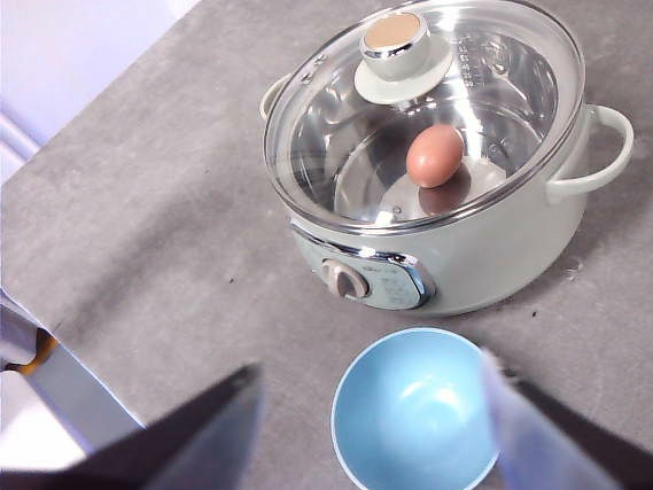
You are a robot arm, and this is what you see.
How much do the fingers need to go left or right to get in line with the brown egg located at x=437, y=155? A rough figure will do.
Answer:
Right 5 centimetres
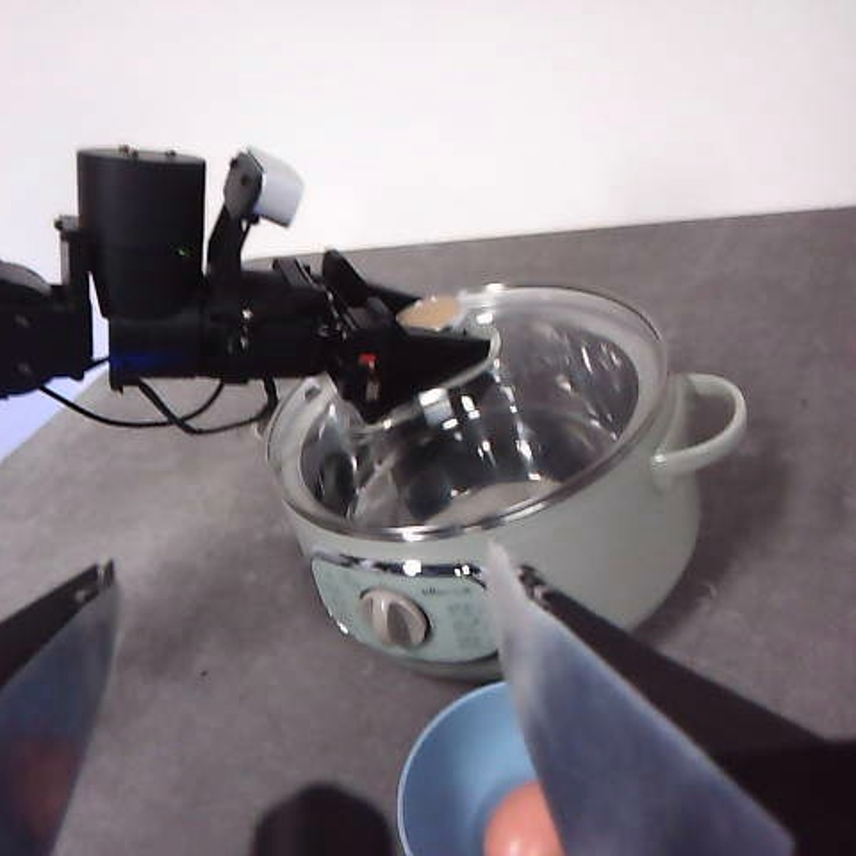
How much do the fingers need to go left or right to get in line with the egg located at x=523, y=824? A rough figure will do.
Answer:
Right 10 centimetres
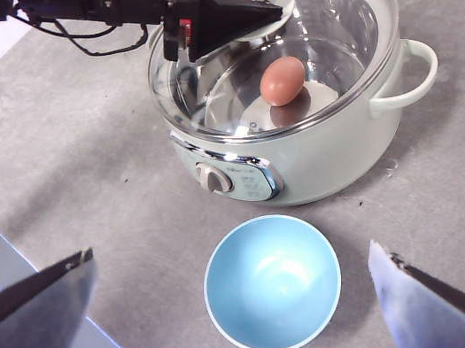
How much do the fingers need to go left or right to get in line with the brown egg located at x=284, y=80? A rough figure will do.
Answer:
Right 5 centimetres
